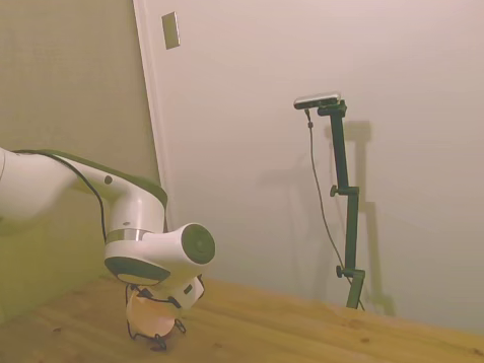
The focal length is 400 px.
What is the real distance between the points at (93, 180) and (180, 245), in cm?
16.7
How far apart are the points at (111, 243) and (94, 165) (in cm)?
12.7
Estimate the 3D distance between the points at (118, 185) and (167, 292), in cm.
22.9
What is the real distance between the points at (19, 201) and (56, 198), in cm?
5.9
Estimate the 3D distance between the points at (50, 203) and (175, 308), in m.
0.390
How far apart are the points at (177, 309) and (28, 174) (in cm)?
43.3
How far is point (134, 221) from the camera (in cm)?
64.5
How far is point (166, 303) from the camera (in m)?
0.823
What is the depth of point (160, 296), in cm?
82.2
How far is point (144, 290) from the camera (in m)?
0.876
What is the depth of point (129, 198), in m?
0.663
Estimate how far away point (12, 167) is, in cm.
47.5
